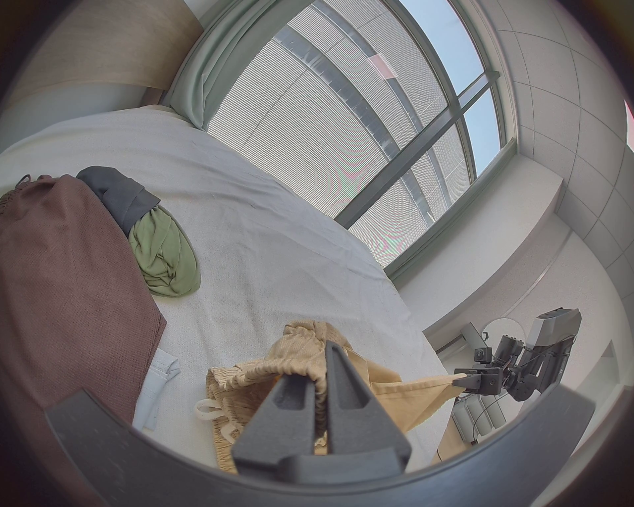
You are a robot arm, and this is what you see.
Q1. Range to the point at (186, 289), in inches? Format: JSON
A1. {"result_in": 7.7}

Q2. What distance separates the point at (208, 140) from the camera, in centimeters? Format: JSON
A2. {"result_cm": 64.7}

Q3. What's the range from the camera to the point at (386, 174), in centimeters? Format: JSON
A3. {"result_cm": 134.3}

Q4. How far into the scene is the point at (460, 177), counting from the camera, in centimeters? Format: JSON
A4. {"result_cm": 151.7}

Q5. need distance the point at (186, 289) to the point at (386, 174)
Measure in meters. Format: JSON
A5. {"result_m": 1.568}

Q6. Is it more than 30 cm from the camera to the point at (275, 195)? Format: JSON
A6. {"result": true}

